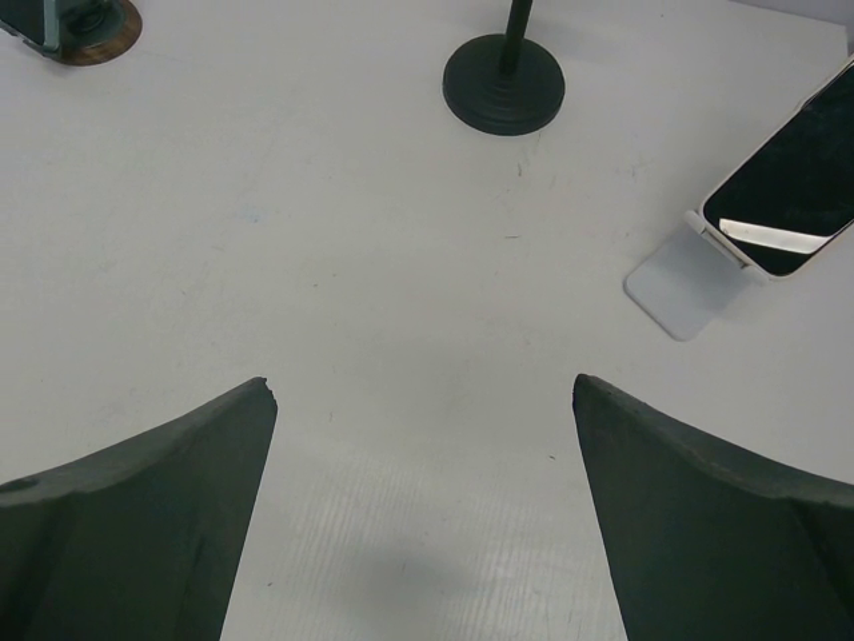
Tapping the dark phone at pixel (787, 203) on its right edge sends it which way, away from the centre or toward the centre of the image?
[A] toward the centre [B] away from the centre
A

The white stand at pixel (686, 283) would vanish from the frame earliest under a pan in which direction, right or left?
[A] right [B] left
B

